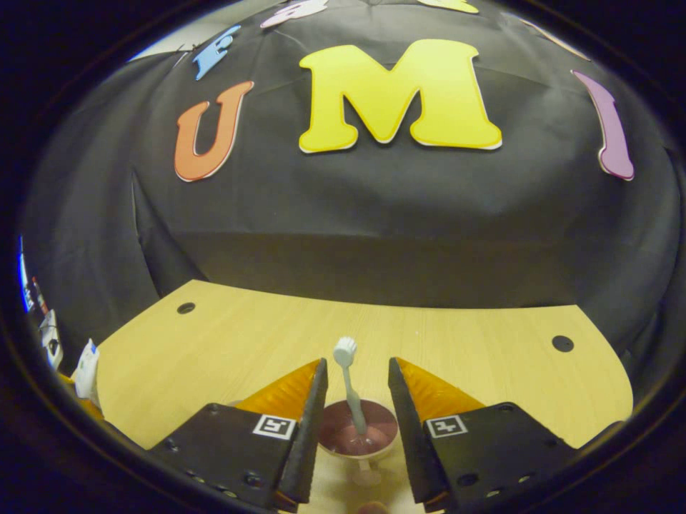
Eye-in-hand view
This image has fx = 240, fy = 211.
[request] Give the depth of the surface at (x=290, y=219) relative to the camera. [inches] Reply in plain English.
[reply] From the viewpoint of this photo, the surface at (x=290, y=219) is 16.6 inches away.
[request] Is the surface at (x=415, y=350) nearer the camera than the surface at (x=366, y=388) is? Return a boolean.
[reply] False
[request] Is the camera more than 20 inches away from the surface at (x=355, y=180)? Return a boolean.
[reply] False
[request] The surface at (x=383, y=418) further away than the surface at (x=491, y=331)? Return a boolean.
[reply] False
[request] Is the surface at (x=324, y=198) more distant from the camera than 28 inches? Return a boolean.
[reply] False
